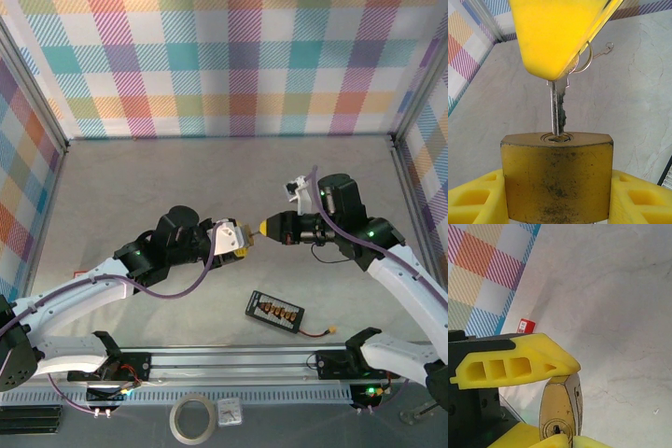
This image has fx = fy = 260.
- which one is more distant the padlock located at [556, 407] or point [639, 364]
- I'd go with point [639, 364].
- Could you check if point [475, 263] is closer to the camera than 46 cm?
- No
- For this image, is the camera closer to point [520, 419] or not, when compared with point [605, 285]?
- No
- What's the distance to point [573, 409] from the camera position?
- Approximately 11.9 cm.
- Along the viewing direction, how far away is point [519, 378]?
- Depth: 13.5 cm.
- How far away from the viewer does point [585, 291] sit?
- I'd estimate 51.4 cm.
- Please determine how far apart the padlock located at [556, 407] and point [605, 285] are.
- About 38.8 cm, straight-line.
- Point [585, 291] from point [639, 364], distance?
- 20.0 cm or so.
